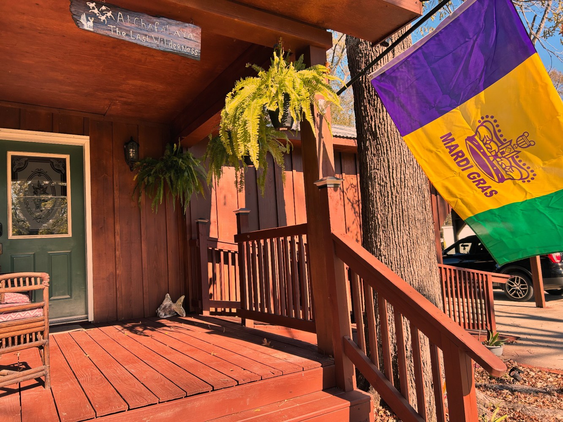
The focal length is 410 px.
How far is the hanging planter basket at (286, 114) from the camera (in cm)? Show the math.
Edge pixels: (284, 94), (290, 129)
Physical size ~ 24.3 cm
Size in the image = sqrt((290 - 284)**2 + (129 - 94)**2) = 36 px
Distance from the camera = focal length * physical size / size in the image = 410 * 24.3 / 36 = 276.8 cm
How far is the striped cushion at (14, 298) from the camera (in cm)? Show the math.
Edge pixels: (0, 302), (30, 302)
Physical size ~ 22.2 cm
Size in the image = 30 - 0 = 30 px
Distance from the camera = focal length * physical size / size in the image = 410 * 22.2 / 30 = 303.4 cm
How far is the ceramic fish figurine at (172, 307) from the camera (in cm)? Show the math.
Edge pixels: (155, 311), (185, 311)
Physical size ~ 34.3 cm
Size in the image = 185 - 155 = 30 px
Distance from the camera = focal length * physical size / size in the image = 410 * 34.3 / 30 = 468.8 cm
